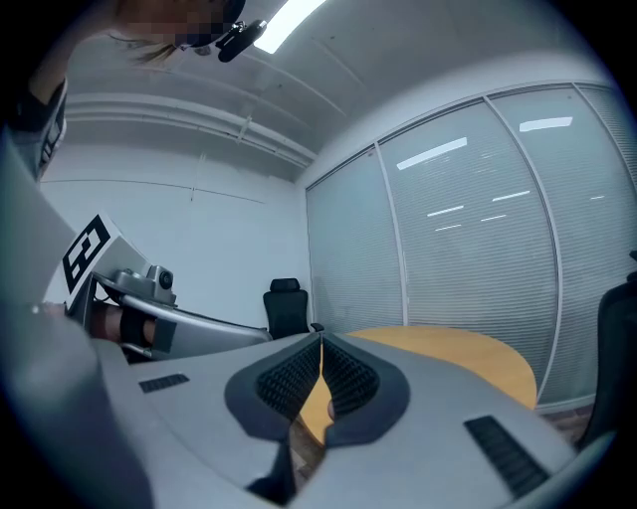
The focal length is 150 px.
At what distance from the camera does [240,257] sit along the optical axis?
1.583m

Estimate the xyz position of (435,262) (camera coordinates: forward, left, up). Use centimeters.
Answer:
(89.7, -78.8, -3.4)

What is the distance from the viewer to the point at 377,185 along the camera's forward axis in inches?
48.30

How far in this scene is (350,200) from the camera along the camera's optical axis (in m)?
1.442

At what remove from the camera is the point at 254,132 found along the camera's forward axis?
134.0 centimetres

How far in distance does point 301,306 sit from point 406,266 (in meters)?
1.229

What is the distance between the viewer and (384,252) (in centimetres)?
117.9

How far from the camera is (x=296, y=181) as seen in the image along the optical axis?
217.3cm

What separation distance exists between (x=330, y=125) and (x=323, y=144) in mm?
305

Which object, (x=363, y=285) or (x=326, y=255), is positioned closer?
(x=363, y=285)

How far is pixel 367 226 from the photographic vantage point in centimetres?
130.0

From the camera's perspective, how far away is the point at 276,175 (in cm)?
202.2

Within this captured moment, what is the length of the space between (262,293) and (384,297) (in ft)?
4.329

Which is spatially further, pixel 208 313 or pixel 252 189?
pixel 252 189

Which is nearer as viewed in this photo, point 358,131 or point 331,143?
point 358,131

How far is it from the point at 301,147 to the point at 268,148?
1.359 ft

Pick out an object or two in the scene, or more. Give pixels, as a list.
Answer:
- table (468, 357)

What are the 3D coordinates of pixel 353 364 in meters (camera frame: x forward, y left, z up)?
(0.074, -0.018, -0.061)
